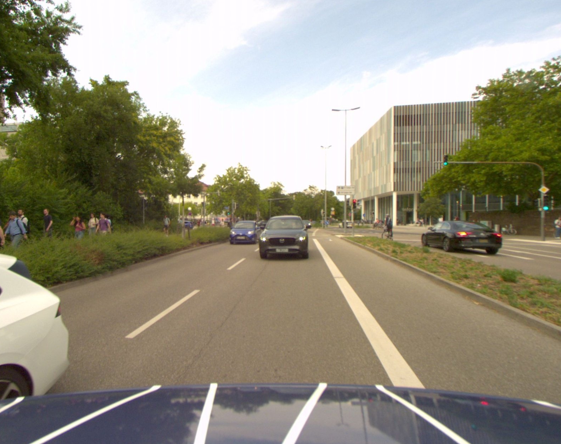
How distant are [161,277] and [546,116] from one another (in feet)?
122

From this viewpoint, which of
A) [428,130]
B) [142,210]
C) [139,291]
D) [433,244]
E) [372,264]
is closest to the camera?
[139,291]

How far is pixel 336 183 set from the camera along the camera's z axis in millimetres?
33307

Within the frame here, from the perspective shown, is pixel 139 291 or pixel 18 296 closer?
pixel 18 296

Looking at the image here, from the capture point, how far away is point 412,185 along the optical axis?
82.4 meters

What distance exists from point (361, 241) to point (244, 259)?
10.6 metres

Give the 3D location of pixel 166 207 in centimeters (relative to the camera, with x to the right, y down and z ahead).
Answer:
(-1082, -131, 2863)

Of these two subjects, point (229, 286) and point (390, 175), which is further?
point (390, 175)

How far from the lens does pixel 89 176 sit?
20.3 metres

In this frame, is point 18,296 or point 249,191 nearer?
point 18,296

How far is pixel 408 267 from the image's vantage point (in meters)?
10.5

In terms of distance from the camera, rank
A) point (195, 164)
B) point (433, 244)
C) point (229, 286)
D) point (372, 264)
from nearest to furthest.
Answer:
point (229, 286) → point (372, 264) → point (195, 164) → point (433, 244)

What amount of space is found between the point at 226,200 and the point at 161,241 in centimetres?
4937

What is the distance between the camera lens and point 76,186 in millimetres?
17431

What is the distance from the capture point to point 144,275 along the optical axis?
9.28m

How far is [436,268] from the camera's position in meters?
10.7

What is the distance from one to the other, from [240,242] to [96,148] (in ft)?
37.3

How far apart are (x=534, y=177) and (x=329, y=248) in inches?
1124

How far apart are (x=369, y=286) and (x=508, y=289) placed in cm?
266

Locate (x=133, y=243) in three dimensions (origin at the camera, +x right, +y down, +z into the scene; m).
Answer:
(-5.22, 0.76, 10.54)

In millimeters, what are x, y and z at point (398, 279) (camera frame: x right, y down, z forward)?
(2881, 1486, 9131)

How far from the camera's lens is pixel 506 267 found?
1256 centimetres

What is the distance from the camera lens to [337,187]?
3348 centimetres
